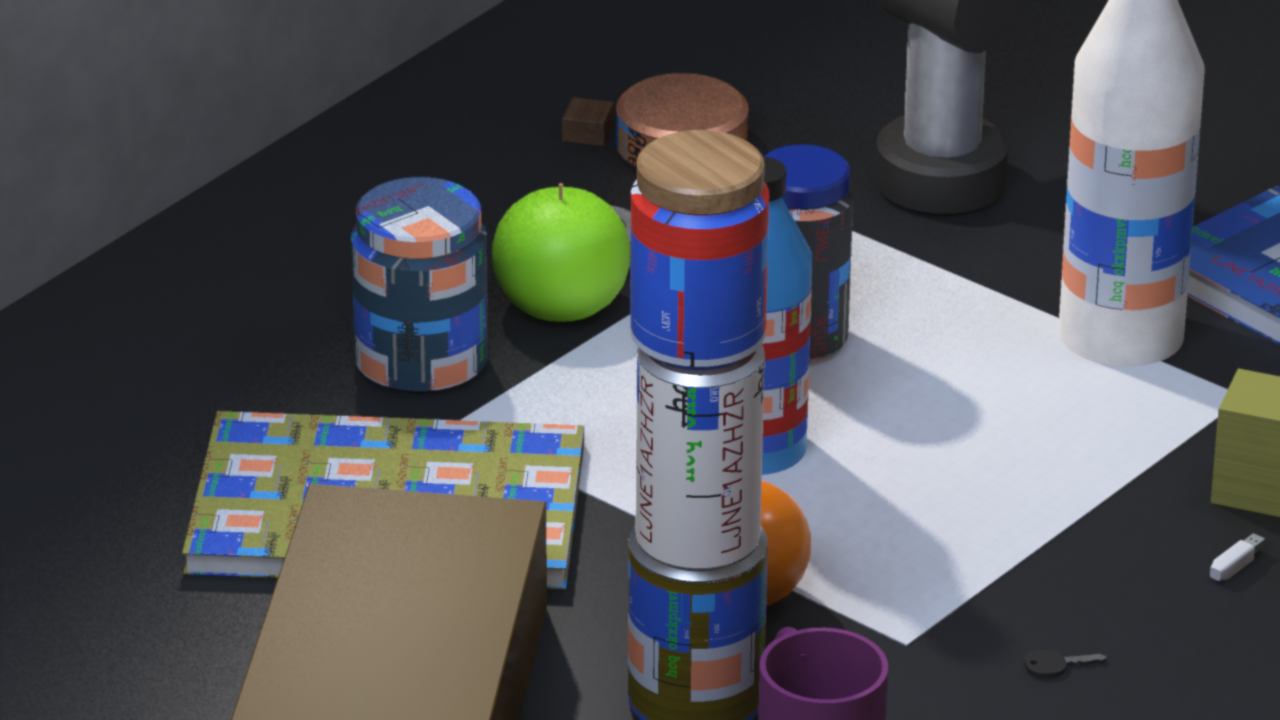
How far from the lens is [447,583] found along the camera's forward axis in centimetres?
263.8

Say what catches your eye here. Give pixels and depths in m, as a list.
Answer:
- plug (1236,557): 2.773 m

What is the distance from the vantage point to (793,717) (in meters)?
2.526

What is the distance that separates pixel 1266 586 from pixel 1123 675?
0.123m

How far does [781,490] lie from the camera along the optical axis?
8.967 ft

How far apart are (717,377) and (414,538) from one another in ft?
0.789

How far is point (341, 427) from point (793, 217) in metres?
0.294

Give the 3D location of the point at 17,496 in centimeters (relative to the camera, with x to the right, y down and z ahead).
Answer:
(-35.9, 7.9, 283.7)

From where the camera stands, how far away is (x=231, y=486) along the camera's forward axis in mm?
2819

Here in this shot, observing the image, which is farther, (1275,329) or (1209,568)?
(1275,329)

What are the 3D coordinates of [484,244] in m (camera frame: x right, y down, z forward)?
(-0.092, -0.068, 2.906)

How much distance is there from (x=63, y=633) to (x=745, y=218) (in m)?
0.498

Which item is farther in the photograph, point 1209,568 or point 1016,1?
point 1016,1

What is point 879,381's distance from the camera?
2945 mm

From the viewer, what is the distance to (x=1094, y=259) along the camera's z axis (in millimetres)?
2929

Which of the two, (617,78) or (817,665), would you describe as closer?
(817,665)

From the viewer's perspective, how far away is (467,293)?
2.902 meters

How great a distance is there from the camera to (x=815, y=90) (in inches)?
127.91
